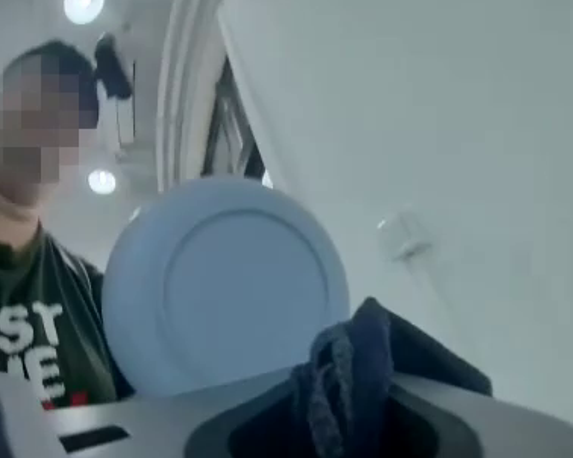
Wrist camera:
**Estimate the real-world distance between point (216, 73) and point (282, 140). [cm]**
300.6 cm

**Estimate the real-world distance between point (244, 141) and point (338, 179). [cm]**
161.0 cm

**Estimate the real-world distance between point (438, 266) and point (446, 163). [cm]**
19.8 cm

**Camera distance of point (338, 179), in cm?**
It's roughly 60.4 cm from the lens.

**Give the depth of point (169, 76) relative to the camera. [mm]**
It's roughly 2999 mm from the lens.

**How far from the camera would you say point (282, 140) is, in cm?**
The depth is 87.4 cm.

